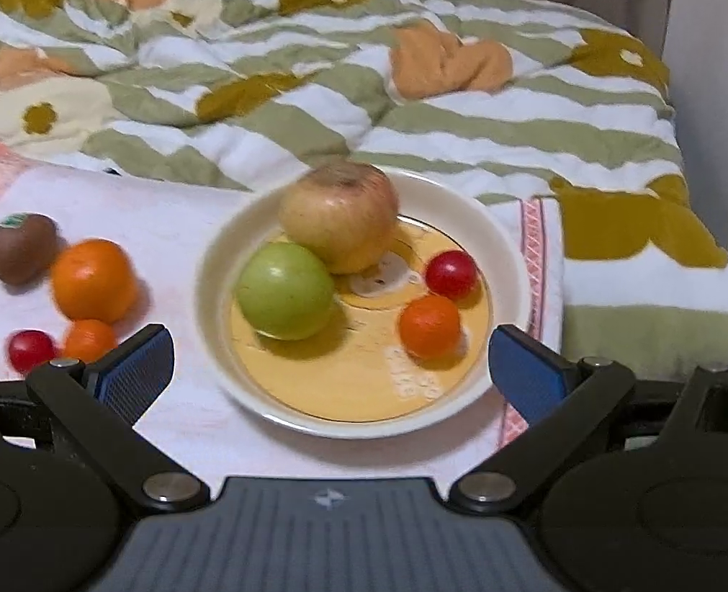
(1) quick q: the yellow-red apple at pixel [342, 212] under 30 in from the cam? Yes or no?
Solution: yes
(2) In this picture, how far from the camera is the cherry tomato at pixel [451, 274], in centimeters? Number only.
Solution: 32.0
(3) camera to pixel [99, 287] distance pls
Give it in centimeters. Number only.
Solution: 30.1
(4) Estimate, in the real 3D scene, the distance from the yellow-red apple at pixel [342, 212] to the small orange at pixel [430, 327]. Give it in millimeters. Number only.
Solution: 82
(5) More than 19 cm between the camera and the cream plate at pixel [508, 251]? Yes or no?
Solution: yes
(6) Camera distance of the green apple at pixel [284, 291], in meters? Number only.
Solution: 0.285
